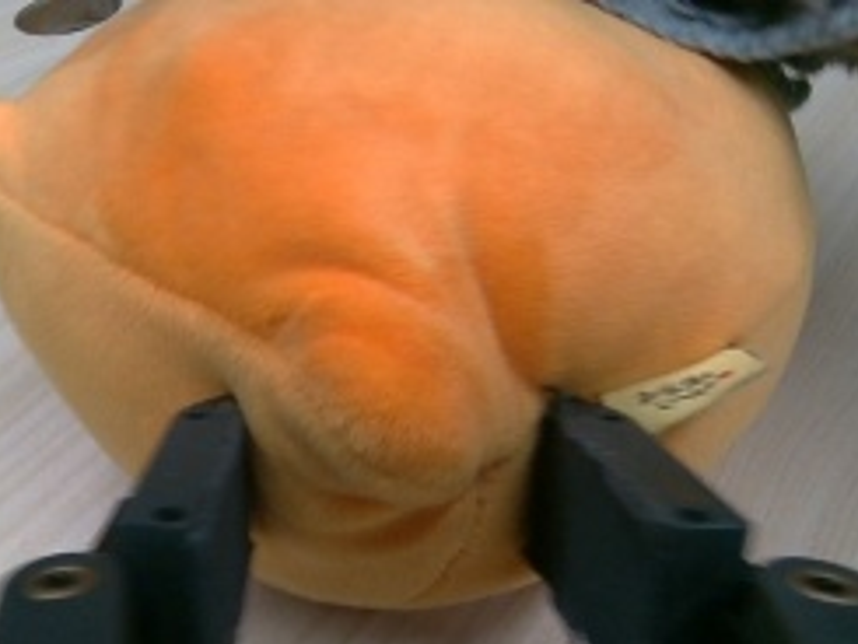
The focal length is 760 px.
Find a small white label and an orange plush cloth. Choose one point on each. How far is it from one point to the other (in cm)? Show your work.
Small white label: pixel (674, 393), depth ≈ 9.8 cm
Orange plush cloth: pixel (376, 215), depth ≈ 8.7 cm
Gap in the image plane ≈ 4.4 cm
Depth gap = 9.8 − 8.7 = 1.1 cm
Straight-line distance = √(gap in the image plane² + depth gap²) = √(4.4² + 1.1²) = 4.5 cm
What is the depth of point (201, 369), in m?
0.096
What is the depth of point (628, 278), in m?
0.100
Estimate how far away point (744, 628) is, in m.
0.069
